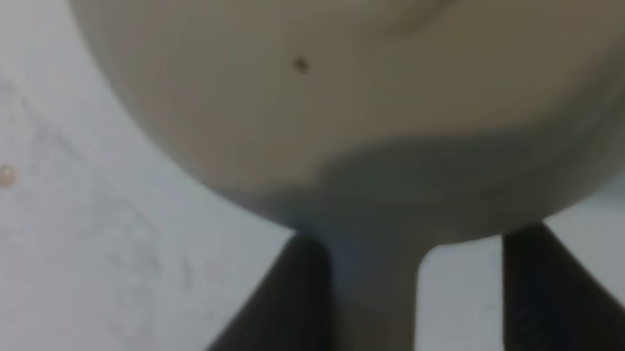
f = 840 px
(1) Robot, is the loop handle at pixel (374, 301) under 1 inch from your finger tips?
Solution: Yes.
